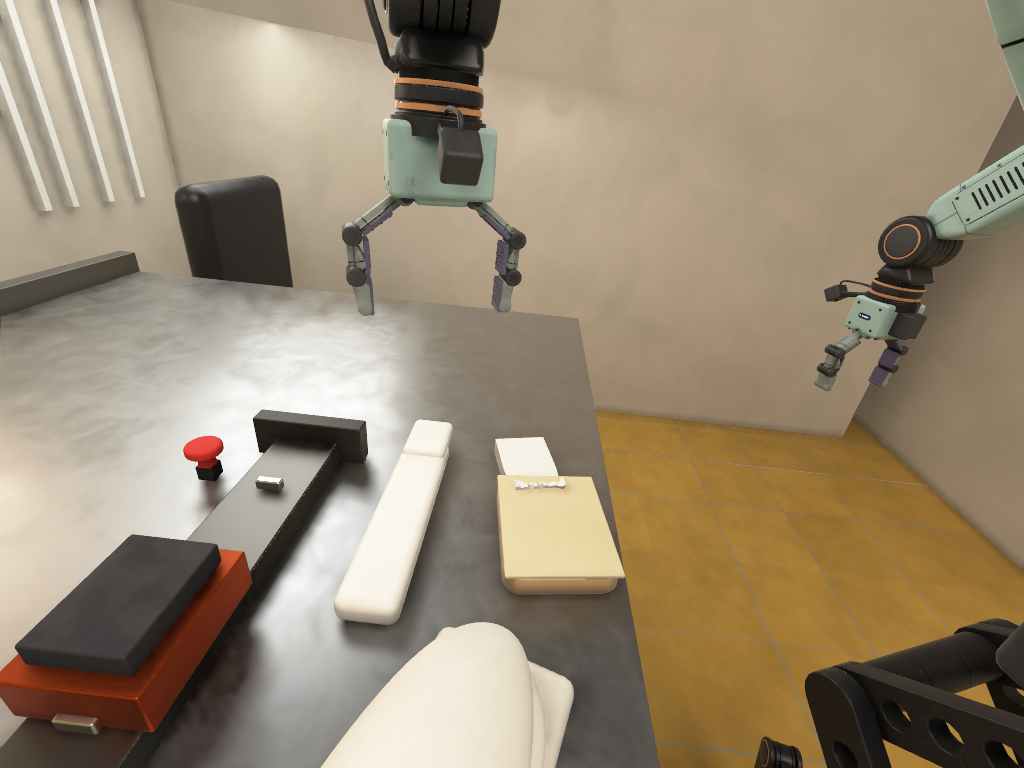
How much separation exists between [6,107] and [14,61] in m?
0.156

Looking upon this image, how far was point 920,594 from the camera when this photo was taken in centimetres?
158.9

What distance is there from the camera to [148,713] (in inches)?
11.94

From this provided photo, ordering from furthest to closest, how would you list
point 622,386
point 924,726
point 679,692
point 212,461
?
point 622,386 > point 679,692 > point 212,461 > point 924,726

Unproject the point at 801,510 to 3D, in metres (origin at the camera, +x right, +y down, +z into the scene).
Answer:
(1.194, 0.522, 1.920)

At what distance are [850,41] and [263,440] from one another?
2319mm

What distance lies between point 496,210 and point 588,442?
1597mm

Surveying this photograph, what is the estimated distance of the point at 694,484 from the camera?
200.8cm

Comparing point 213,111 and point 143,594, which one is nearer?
point 143,594

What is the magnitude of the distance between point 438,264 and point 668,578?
1611 mm

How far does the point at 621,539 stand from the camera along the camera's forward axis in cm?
168.9

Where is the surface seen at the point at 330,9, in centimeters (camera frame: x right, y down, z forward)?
(-68.4, -141.0, 175.4)

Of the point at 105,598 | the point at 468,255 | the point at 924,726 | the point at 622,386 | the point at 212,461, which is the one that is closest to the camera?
the point at 105,598

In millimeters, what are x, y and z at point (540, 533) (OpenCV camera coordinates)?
(30, 160, 497)

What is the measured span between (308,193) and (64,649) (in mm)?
2133

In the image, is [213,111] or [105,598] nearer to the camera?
[105,598]

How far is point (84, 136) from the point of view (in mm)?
1632

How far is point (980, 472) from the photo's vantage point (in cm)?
192.4

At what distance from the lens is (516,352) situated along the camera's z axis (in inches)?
38.72

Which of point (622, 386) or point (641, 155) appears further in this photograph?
point (622, 386)

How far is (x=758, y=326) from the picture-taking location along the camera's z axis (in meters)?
2.217

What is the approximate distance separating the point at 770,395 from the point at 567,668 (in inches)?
92.92

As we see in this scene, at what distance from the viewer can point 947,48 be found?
5.548ft
